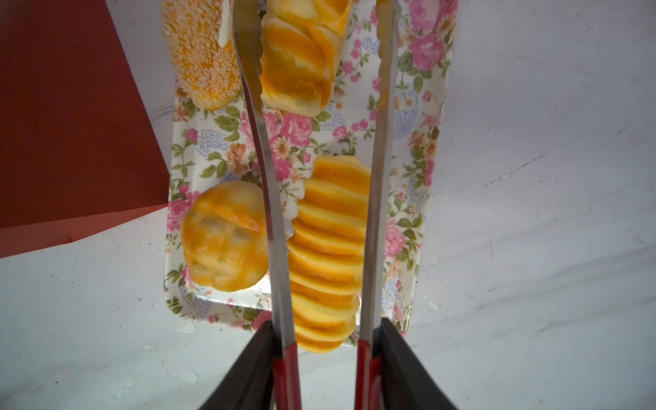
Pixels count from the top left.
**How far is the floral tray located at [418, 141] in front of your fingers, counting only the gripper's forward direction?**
0.134m.

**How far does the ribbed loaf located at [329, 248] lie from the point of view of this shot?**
0.165m.

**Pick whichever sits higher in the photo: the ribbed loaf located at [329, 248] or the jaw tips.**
The ribbed loaf located at [329, 248].

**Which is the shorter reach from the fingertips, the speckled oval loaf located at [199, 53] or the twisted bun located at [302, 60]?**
The twisted bun.

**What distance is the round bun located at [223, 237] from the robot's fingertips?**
0.102m.

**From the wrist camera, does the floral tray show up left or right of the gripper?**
Right.

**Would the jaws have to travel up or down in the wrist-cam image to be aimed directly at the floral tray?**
Up.

